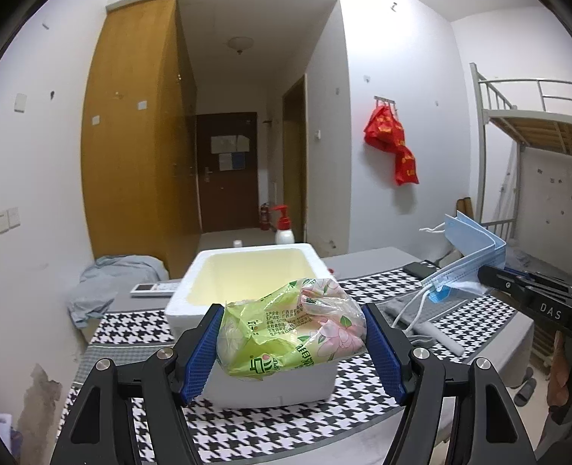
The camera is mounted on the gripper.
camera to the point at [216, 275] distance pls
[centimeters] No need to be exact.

34 centimeters

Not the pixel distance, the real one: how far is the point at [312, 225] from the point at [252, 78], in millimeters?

2738 millimeters

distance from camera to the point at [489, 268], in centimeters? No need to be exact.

15 centimeters

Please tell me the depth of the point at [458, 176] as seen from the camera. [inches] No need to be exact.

72 inches

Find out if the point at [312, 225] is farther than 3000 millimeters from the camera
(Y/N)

N

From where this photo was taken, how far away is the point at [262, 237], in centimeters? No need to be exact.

357 centimeters

